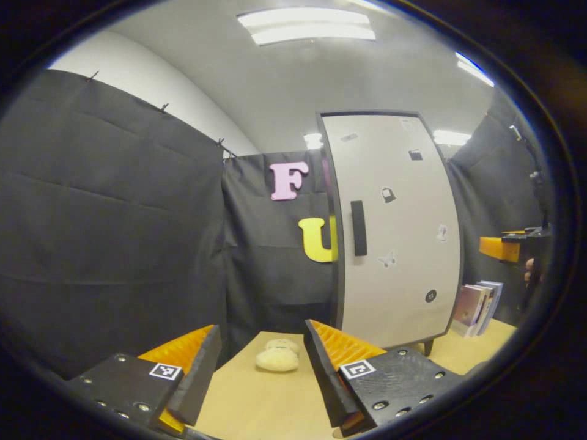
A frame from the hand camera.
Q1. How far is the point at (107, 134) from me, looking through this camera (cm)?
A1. Around 50.0 cm.

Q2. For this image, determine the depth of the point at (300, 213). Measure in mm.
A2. Around 1402 mm.

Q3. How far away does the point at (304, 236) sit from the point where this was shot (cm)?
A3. Around 133.4 cm.

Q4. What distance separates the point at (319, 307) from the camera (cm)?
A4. Around 113.9 cm.

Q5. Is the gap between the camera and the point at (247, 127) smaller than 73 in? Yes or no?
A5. No.

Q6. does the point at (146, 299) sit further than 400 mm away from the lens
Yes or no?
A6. Yes.

